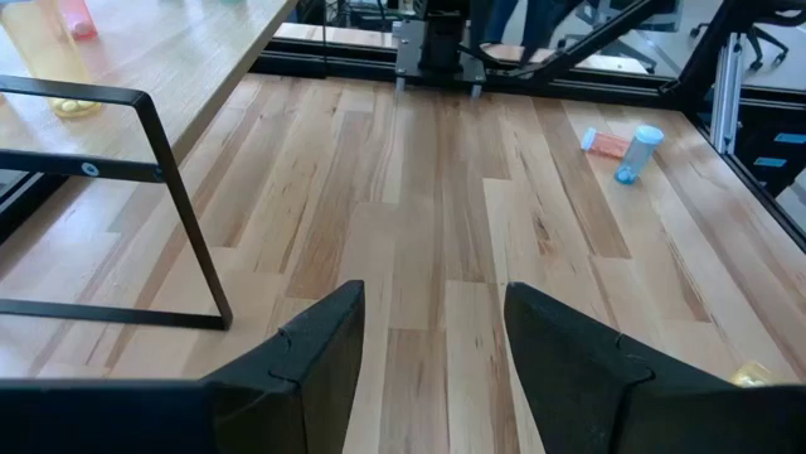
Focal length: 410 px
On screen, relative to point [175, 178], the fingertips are lower.
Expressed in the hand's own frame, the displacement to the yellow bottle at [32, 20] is 18.0cm left, 8.2cm up and 10.8cm forward.
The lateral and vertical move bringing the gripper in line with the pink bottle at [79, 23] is 23.0cm left and 9.3cm up.
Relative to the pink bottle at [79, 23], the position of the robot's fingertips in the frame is lower.
